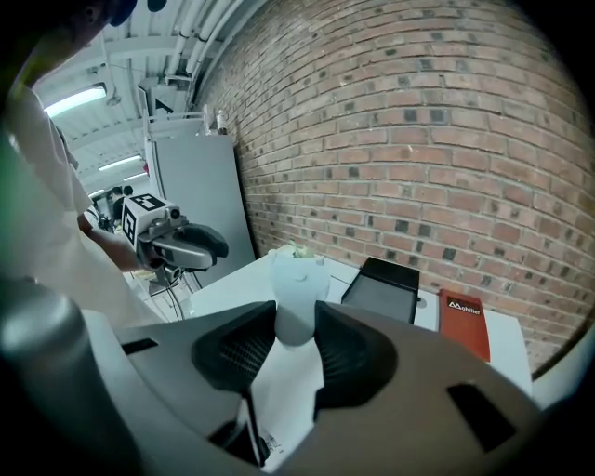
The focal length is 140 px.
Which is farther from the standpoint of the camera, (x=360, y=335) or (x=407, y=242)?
(x=407, y=242)

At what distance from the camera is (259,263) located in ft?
2.324

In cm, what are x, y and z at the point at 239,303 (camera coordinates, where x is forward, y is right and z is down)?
(47.0, -22.2, 25.8)

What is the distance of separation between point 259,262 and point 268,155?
1.967ft

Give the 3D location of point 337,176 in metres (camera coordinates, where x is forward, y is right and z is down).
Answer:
(0.516, 0.151, -0.227)

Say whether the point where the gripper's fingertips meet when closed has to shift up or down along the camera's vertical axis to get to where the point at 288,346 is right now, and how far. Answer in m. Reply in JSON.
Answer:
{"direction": "down", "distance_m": 0.034}

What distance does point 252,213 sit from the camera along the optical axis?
107.8 centimetres

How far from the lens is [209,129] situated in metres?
1.043

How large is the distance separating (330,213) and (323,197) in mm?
76

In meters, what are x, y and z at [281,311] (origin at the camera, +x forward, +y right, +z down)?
(0.101, -0.014, 0.060)

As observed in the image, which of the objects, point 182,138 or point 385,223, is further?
point 182,138

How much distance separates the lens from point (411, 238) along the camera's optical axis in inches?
15.94

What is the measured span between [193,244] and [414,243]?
58.9 centimetres

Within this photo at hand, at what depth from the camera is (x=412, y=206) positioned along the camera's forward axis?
373 millimetres

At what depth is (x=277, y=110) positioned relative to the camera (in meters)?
0.570

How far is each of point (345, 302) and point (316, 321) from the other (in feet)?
1.070

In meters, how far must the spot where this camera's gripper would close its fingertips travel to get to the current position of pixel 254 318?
0.040

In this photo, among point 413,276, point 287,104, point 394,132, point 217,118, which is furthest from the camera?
point 217,118

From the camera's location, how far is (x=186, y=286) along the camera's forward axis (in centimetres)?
116.7

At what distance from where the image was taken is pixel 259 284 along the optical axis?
566 millimetres

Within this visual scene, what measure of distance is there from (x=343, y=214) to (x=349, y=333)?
540mm

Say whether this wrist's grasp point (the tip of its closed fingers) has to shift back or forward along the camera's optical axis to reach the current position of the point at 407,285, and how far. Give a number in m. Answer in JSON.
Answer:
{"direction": "forward", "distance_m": 0.260}

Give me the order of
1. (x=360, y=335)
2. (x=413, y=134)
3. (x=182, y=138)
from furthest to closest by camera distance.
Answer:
(x=182, y=138) → (x=413, y=134) → (x=360, y=335)

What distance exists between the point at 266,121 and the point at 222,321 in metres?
0.901

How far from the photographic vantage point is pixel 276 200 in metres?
0.819

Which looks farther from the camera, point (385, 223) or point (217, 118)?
point (217, 118)

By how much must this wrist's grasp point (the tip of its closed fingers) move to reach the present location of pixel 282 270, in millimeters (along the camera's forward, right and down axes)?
(19, -8, -21)
